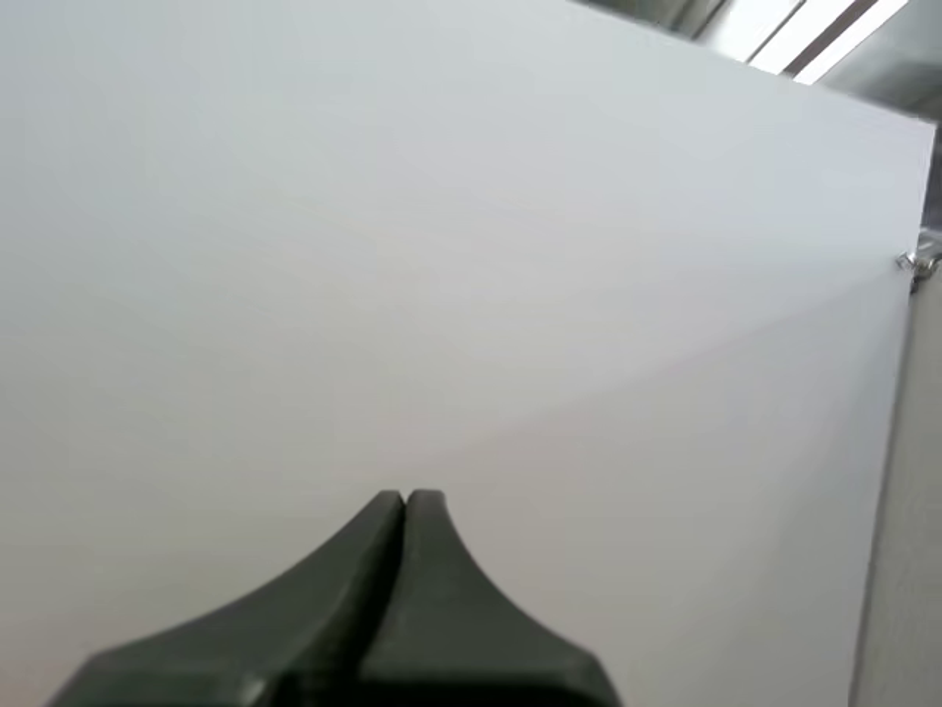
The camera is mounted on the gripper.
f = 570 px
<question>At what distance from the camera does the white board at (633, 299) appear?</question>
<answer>approximately 51.5 cm</answer>
